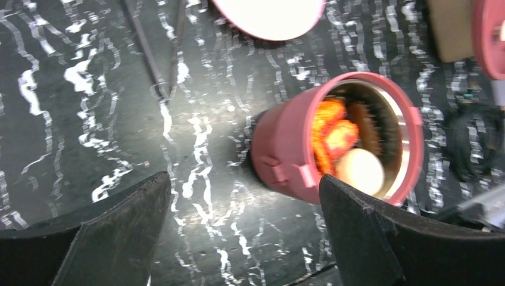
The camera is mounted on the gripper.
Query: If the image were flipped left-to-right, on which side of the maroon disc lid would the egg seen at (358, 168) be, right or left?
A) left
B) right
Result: B
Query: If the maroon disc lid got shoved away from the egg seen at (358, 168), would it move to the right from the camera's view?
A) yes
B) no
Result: A
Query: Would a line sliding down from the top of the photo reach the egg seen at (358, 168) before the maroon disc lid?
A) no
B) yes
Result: A
